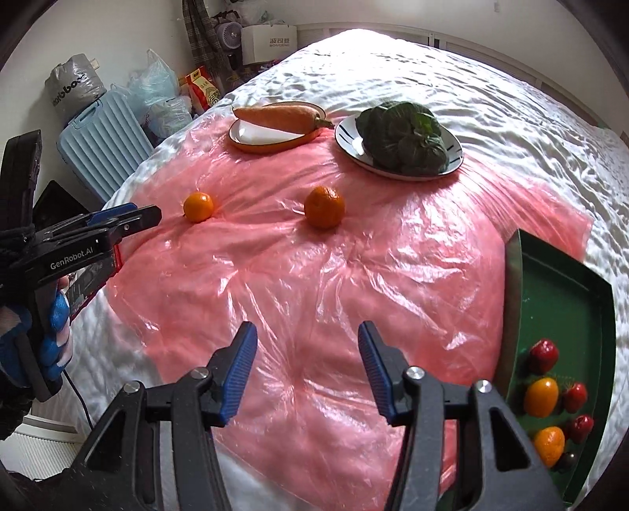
### How far off is point 436,182 from point 402,306? [inches]
7.0

### I want to know how far point 319,311 is from point 131,333. [inches]
8.4

### Not the pixel distance, the real one: how far is point 208,198 from point 172,219? [inches]
2.5

